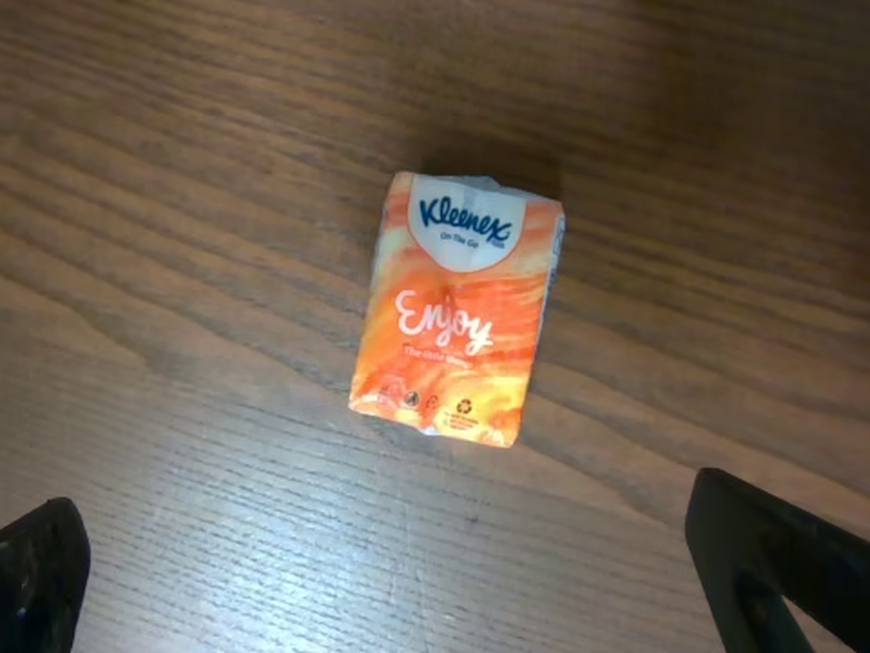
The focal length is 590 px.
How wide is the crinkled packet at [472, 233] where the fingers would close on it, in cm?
5.1 cm.
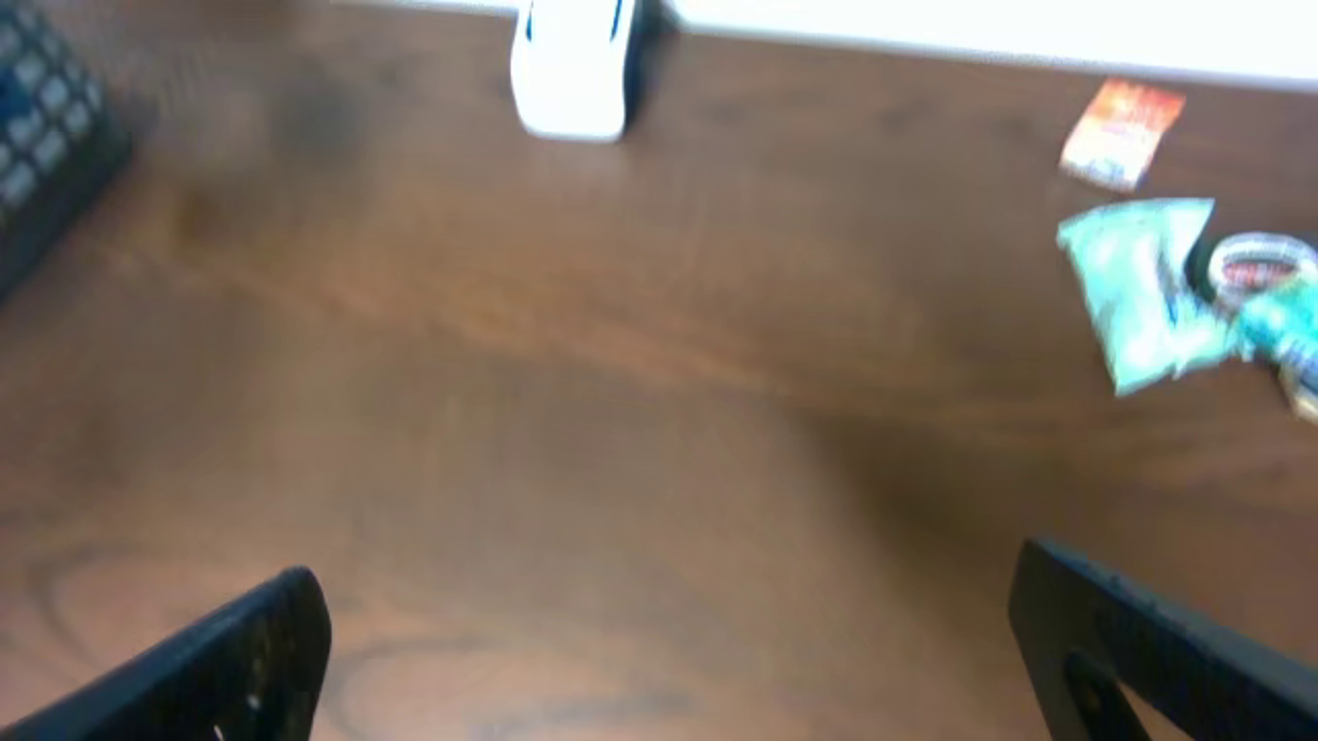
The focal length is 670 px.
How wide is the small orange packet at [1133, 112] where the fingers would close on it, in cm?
5.3 cm.
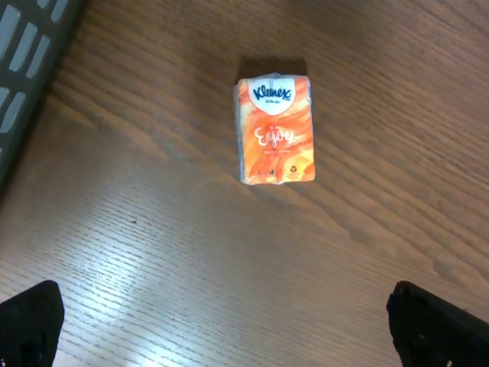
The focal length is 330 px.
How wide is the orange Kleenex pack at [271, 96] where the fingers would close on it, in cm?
5.3 cm.
